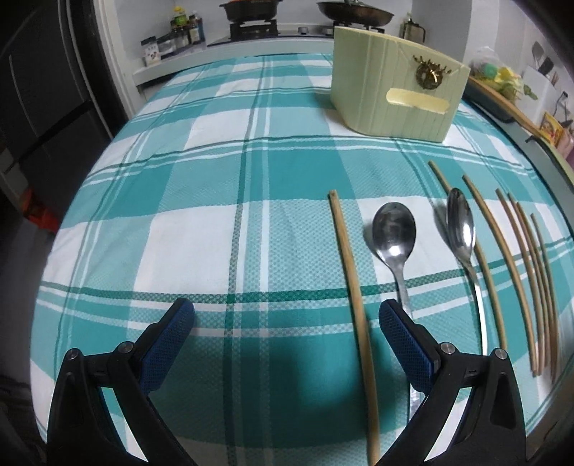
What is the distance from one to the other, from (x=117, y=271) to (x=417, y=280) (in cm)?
23.1

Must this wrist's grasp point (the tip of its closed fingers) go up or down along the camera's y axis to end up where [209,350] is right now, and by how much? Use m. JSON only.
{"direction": "down", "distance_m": 0.033}

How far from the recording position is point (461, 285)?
0.128 meters

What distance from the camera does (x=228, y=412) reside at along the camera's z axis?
93 mm

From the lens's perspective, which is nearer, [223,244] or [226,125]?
[223,244]

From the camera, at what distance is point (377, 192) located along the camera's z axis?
0.179 meters

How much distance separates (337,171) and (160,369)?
0.645ft

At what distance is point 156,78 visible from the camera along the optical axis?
19.29 inches

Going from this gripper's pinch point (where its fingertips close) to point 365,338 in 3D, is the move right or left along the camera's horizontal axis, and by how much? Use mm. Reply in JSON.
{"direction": "right", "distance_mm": 48}

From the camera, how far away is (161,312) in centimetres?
12.7

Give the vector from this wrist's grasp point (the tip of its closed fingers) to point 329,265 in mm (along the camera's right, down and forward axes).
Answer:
(30, -16, 13)

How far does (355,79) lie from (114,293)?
0.305 m

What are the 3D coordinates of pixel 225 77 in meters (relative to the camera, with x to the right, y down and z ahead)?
(-0.132, -0.358, 0.387)

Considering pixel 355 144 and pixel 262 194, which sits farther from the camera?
pixel 355 144

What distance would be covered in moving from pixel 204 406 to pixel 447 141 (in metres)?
0.399

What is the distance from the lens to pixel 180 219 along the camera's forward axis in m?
0.169

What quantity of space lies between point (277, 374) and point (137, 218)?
0.175 meters

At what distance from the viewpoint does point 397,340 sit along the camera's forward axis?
0.282ft

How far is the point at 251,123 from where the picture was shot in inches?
9.72

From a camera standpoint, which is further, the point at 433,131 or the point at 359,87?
the point at 433,131

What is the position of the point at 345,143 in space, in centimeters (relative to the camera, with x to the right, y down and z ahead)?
(6.6, -10.2, 21.9)

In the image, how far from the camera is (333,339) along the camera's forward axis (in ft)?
0.386

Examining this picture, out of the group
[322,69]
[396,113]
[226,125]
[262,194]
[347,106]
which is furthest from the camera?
[322,69]

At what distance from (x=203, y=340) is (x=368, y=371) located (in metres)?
0.100

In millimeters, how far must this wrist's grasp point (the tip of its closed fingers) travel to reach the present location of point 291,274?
16

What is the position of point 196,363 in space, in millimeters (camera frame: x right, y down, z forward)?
(-53, 76, 110)

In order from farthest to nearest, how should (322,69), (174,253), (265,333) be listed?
(322,69)
(174,253)
(265,333)
